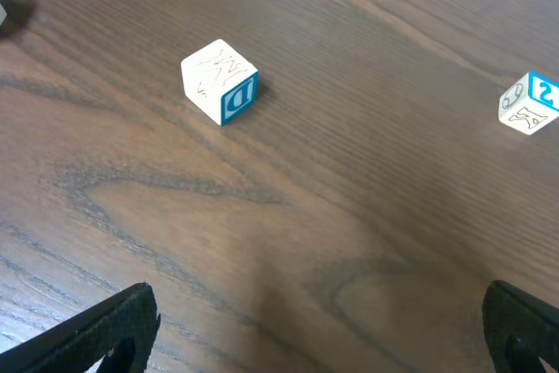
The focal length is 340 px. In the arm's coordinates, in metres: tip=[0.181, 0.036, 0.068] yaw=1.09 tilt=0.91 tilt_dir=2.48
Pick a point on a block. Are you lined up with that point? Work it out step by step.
Block: at (219, 76)
Going straight down, the gripper lands at: (276, 326)
Error right in the image ≈ -0.042 m
Error up in the image ≈ 0.119 m
Image right, in the arm's axes = (cos(yaw), sin(yaw)) = (cos(1.09), sin(1.09)) = (0.462, 0.887)
Image up, in the arm's axes = (-sin(yaw), cos(yaw)) = (-0.887, 0.462)
Move = error right × image right + error up × image up = -0.042 × (0.462, 0.887) + 0.119 × (-0.887, 0.462) = (-0.125, 0.018) m
Goal = tip + move = (0.181, 0.036) + (-0.125, 0.018) = (0.056, 0.054) m
Distance to move = √((-0.125)² + 0.018²) = 0.126 m
Lined up (within 0.02 m)? 0.126 ≥ 0.02, so no
